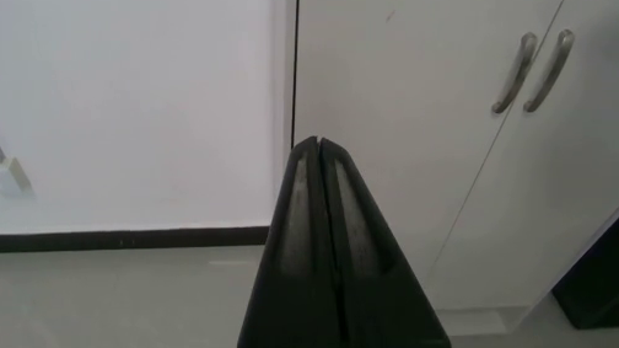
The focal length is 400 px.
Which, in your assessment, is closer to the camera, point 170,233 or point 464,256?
point 464,256

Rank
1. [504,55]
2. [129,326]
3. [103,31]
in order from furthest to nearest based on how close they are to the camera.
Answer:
[129,326] > [103,31] > [504,55]

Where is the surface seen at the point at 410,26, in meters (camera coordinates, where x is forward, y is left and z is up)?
(0.333, -0.083, 0.122)

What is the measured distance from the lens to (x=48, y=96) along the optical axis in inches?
23.59

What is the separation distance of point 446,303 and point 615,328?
0.45 m

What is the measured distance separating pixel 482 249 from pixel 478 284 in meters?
0.10

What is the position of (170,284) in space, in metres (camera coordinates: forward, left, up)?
(0.815, 0.293, -0.230)

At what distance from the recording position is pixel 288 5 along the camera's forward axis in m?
0.30

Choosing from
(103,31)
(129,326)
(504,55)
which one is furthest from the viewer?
(129,326)

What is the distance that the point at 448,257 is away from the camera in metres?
0.59

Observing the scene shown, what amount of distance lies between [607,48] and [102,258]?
0.90m

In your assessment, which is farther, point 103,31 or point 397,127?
point 103,31

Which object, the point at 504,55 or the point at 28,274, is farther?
the point at 28,274

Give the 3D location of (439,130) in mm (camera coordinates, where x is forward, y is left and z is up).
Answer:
(419, -132, 45)

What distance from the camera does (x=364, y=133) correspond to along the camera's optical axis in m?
0.41

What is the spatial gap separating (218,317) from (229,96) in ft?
1.44

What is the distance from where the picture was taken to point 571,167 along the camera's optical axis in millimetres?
487

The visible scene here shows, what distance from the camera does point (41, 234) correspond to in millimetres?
795

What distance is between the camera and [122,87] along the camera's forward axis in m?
0.61

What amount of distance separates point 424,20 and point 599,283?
69.6cm

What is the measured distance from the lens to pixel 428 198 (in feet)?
1.62

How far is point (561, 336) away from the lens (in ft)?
2.76

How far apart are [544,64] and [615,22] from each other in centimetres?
6.3
